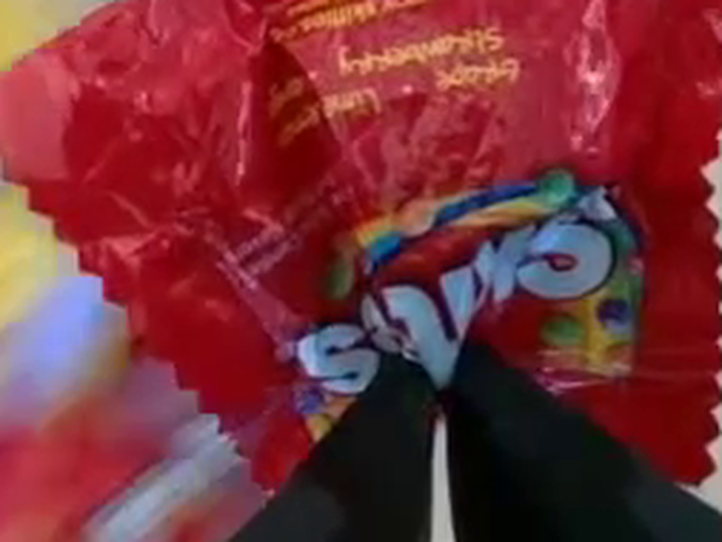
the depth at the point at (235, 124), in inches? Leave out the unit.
4.0
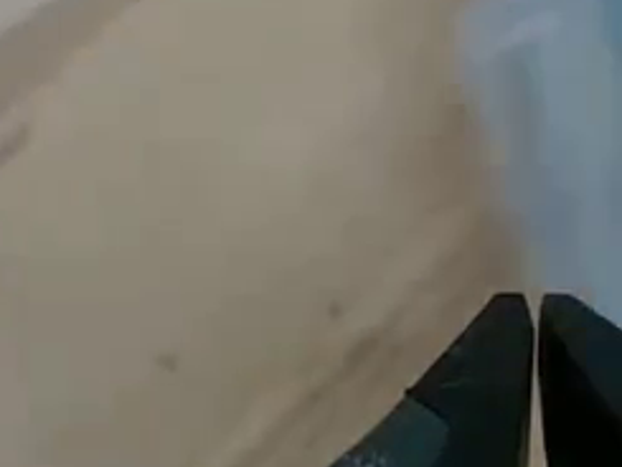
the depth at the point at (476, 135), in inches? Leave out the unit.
8.6
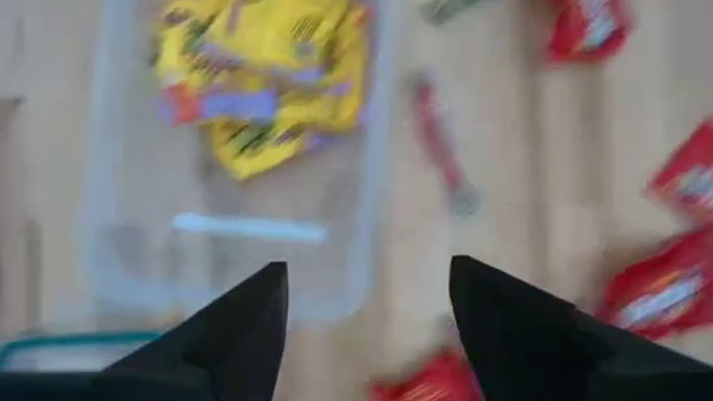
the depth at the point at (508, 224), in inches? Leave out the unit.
12.8
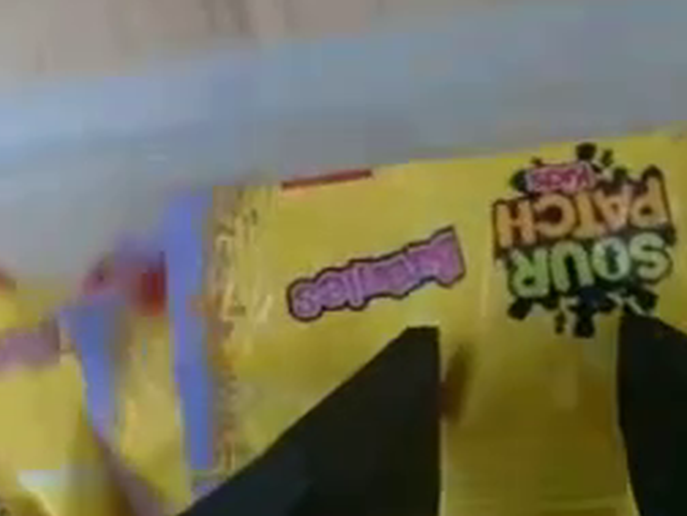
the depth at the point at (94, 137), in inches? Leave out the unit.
8.1
